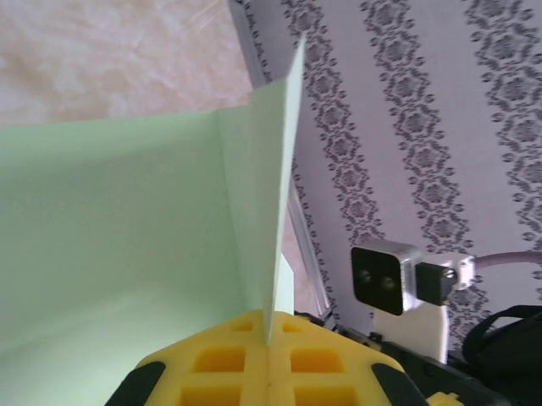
The spot at (372, 62) sits deeper in the scene than the spot at (489, 83), by 81 mm.
The spot at (368, 199) sits deeper in the scene than the spot at (418, 19), by 100 mm.
The spot at (323, 128) sits deeper in the scene than the spot at (225, 25), by 99 mm.
From the lens, the spot at (330, 222) is about 648 mm away.
